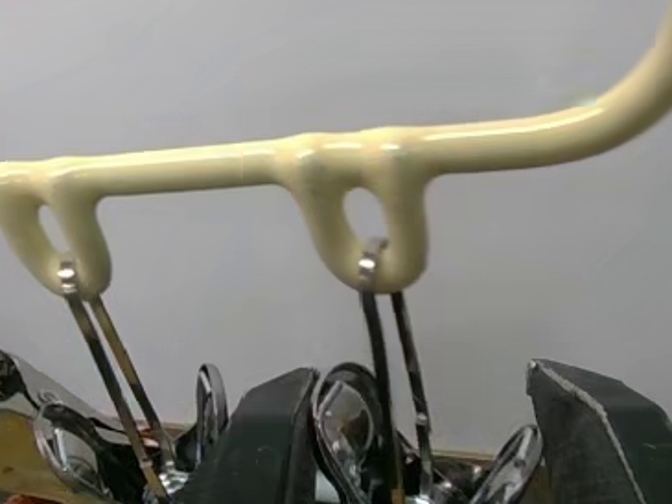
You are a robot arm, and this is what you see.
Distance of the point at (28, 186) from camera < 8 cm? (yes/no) No
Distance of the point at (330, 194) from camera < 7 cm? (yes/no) No
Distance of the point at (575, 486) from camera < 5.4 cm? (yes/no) No
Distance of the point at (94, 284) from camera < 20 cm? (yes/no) Yes
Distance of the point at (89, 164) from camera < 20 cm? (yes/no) Yes
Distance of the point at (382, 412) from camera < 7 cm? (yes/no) No
